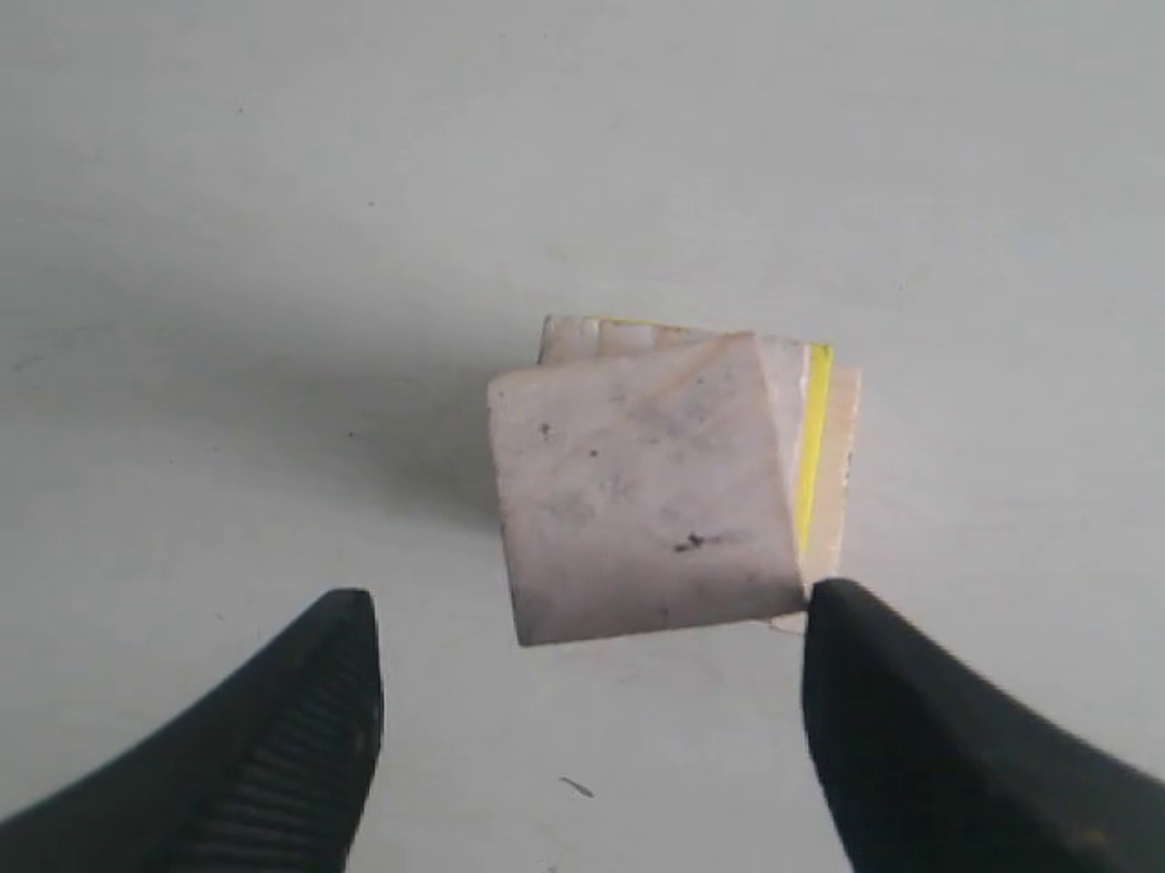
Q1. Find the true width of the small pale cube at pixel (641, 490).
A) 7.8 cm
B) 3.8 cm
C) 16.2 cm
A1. B) 3.8 cm

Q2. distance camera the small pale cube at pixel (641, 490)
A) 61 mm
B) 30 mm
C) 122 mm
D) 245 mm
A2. C) 122 mm

